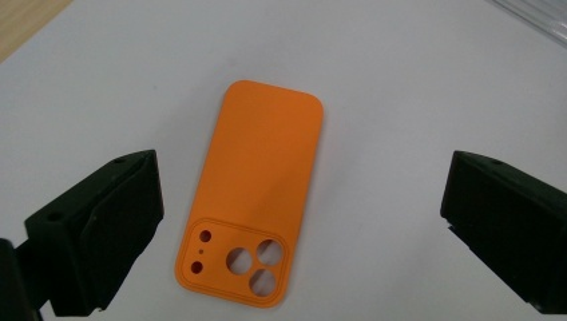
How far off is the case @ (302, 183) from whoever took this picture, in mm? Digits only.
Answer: 202
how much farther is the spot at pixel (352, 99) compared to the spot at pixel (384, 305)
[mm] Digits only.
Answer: 35
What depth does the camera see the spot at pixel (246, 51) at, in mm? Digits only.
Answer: 237
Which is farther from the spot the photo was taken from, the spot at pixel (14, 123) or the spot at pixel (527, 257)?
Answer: spot at pixel (14, 123)
